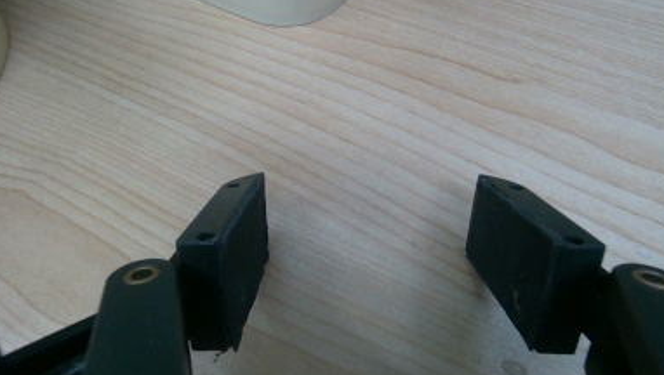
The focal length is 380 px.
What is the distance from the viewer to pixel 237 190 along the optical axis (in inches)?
3.32

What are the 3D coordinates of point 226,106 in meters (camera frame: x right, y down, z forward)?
(-0.038, -0.029, 0.136)

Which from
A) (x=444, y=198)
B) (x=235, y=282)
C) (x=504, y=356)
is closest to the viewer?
(x=235, y=282)

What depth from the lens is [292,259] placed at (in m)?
0.107

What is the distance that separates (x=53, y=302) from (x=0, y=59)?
107mm

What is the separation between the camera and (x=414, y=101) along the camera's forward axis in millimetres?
136

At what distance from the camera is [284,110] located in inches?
5.31

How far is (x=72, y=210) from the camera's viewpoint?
116 millimetres

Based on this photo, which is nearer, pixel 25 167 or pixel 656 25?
pixel 25 167

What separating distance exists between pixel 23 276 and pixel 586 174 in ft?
0.565

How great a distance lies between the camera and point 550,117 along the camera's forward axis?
13.2 cm

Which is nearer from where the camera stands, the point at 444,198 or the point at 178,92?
the point at 444,198

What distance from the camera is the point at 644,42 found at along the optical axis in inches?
5.94

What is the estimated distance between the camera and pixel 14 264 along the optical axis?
108mm

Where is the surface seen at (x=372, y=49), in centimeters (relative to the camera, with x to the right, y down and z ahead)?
(1.6, -5.5, 15.0)

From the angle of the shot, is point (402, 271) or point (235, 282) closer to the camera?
point (235, 282)

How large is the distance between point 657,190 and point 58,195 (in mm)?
189

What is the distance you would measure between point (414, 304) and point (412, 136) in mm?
56

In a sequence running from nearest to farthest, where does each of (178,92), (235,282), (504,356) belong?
1. (235,282)
2. (504,356)
3. (178,92)

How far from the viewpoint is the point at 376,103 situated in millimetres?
136

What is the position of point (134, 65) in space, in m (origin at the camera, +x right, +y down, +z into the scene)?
(-0.077, -0.048, 0.147)

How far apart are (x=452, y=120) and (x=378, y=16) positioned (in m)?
0.061

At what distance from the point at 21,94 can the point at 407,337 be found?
0.527 ft
